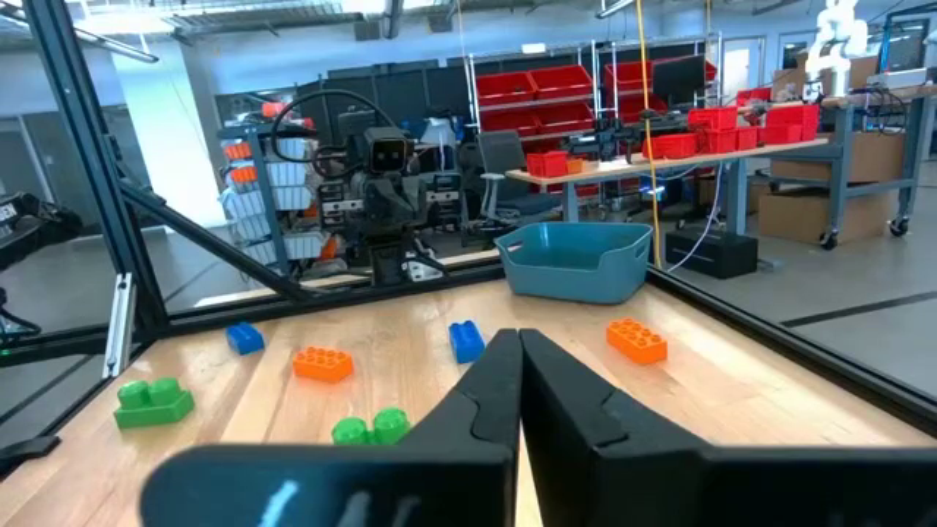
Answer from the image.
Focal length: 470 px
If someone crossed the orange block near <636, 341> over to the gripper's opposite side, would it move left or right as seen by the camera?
left
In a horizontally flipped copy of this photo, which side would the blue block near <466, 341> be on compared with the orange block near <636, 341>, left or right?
right
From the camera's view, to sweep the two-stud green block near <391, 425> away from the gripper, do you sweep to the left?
yes
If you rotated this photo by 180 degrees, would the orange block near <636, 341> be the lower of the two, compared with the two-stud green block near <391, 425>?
yes
